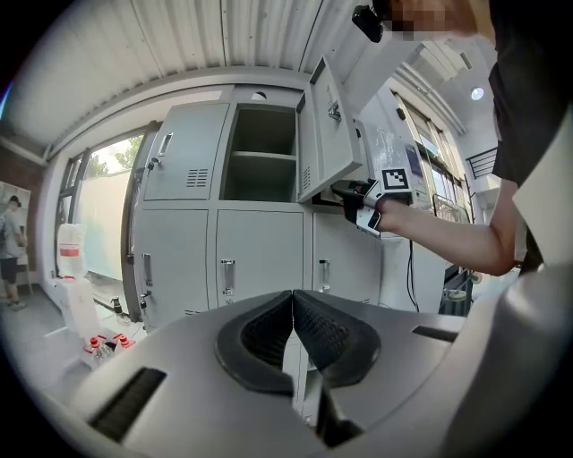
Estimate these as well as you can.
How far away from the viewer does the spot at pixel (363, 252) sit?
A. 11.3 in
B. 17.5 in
B
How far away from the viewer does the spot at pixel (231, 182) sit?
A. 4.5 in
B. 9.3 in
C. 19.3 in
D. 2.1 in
C
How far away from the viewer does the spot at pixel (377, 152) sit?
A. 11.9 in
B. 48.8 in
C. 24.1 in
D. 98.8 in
C
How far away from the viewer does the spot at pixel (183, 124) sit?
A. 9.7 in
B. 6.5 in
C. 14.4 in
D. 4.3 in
C
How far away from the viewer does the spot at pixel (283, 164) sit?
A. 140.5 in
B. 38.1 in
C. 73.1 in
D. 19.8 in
D
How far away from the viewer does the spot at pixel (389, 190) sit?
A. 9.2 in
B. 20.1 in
A
